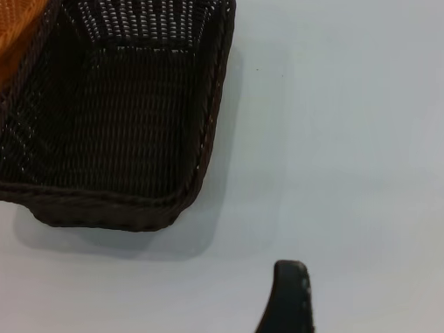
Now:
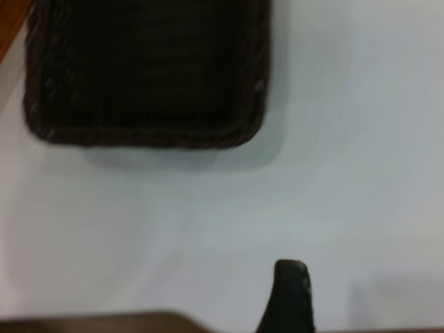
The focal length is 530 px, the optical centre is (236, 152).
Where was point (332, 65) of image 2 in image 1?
[267, 175]
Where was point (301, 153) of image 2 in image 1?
[231, 247]
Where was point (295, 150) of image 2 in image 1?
[225, 244]
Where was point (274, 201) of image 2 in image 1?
[198, 290]
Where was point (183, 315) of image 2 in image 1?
out of view
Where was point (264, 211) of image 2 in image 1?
[186, 300]
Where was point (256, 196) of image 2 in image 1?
[181, 284]
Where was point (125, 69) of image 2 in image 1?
[76, 158]
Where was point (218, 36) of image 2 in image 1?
[169, 141]
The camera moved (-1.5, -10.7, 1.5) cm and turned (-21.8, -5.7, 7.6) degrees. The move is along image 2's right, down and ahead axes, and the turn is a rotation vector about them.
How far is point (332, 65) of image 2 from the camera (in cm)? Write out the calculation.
In image 1: (267, 175)
Lens distortion: small
Without the rotation = (267, 175) rotated by (21.8, 5.7, -7.6) degrees = (313, -43)
Shift in y = -43 − 65 = -108 px
Pixels from centre = -43 − 152 = -195 px
Depth = (focal length × move down − pixels from centre × move ahead) / shift = (530 × (-10.7) − (-195) × 1.5) / (-108) = (-5671 − (-292.5)) / (-108) = -5378.5 / (-108) = 49.8 cm
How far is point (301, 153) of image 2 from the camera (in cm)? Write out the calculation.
In image 1: (231, 247)
Lens distortion: small
Without the rotation = (231, 247) rotated by (21.8, 5.7, -7.6) degrees = (284, 39)
Shift in y = 39 − 153 = -114 px
Pixels from centre = 39 − 152 = -113 px
Depth = (focal length × move down − pixels from centre × move ahead) / shift = (530 × (-10.7) − (-113) × 1.5) / (-114) = (-5671 − (-169.5)) / (-114) = -5501.5 / (-114) = 48.3 cm
